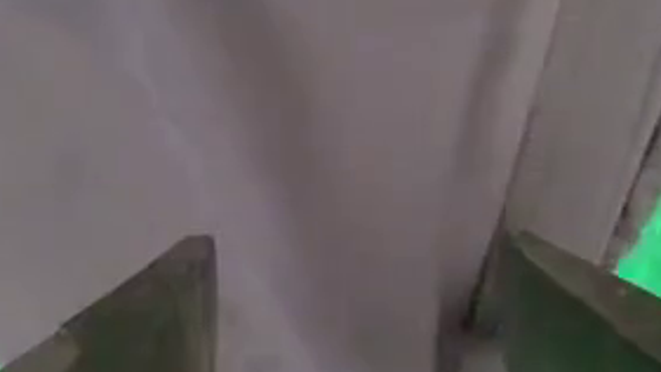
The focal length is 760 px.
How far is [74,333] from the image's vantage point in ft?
0.242

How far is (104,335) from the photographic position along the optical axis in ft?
0.240

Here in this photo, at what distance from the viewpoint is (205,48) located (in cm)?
16.3

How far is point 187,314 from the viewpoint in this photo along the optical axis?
8.5 centimetres

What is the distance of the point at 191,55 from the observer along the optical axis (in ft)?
0.534

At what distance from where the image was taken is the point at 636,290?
89 millimetres

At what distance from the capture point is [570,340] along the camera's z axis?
0.286 feet

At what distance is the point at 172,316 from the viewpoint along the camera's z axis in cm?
8.0

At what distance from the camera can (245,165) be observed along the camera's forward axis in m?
0.168
